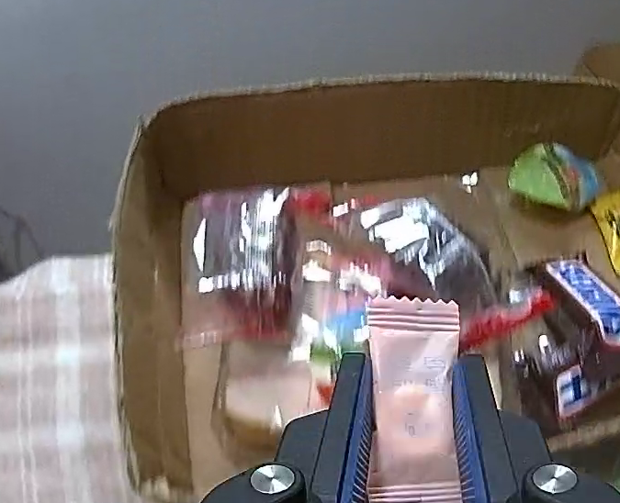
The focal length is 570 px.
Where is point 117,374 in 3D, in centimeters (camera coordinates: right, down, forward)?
(-6.3, 3.9, 17.3)

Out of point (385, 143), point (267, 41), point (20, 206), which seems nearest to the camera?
point (385, 143)

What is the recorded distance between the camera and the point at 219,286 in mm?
184

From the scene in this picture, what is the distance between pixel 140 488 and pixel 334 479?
0.099 meters

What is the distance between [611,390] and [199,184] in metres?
0.212

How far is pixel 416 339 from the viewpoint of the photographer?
12.8 cm

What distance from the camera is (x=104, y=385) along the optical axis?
9.29 inches

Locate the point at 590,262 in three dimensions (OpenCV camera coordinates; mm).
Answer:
(140, 6, 261)

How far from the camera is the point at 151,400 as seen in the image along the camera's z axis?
7.59 inches

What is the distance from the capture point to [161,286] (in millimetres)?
236

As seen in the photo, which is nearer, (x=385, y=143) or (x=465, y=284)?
(x=465, y=284)

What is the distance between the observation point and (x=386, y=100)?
0.839 ft

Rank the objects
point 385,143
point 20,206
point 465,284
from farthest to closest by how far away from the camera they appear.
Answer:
point 20,206, point 385,143, point 465,284

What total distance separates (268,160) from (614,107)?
7.29 inches

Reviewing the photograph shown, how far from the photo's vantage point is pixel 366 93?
0.251 meters

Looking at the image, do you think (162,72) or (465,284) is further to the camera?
(162,72)

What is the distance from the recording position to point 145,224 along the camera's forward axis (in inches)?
9.19

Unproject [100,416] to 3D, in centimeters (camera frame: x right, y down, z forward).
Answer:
(-9.3, 7.1, 22.8)

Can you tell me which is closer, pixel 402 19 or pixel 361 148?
pixel 361 148

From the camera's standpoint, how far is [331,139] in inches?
10.56

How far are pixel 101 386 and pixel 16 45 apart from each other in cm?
51.0

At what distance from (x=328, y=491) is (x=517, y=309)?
5.40 inches

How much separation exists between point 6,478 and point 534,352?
23.5 centimetres
